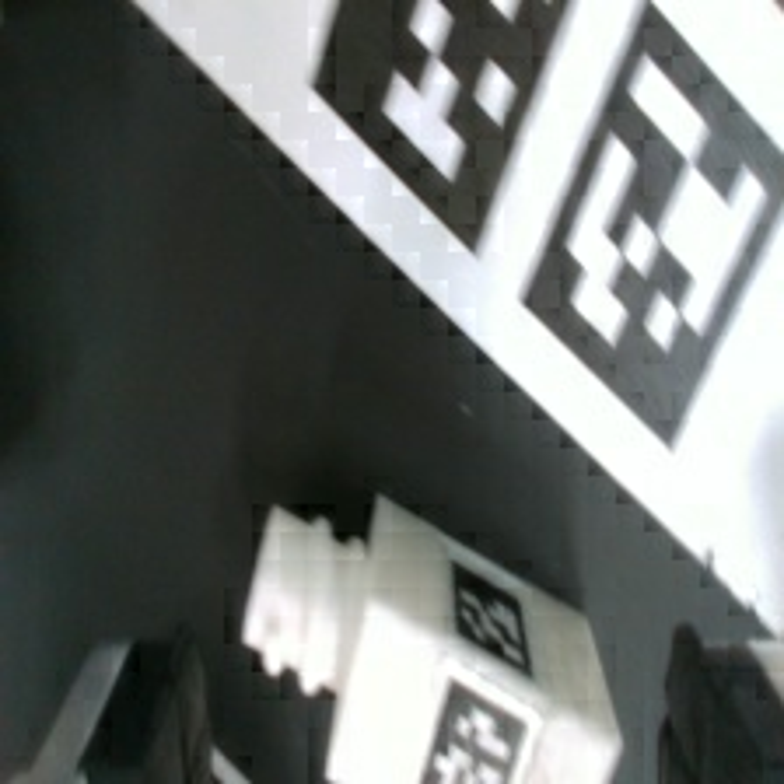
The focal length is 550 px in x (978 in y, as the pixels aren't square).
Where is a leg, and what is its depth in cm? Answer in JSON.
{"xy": [414, 659], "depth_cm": 12.8}
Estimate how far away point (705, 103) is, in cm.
13.2
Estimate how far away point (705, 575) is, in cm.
15.5
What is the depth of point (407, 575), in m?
0.137
